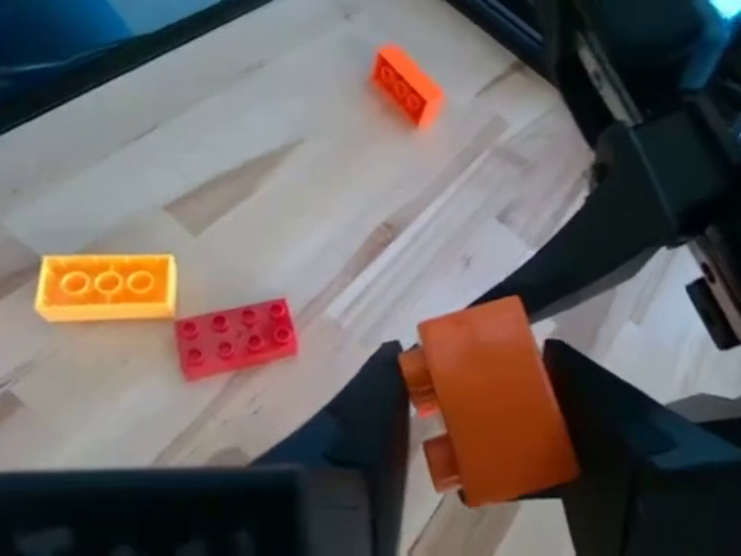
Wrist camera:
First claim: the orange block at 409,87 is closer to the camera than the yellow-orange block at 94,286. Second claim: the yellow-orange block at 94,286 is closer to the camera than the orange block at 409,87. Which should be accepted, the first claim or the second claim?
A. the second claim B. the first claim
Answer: A
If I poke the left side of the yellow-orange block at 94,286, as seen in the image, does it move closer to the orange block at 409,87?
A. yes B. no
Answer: A
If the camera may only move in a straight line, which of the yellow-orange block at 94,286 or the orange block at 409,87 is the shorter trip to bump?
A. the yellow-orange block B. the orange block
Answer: A
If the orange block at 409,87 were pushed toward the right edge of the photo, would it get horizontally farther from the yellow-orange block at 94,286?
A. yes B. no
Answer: A
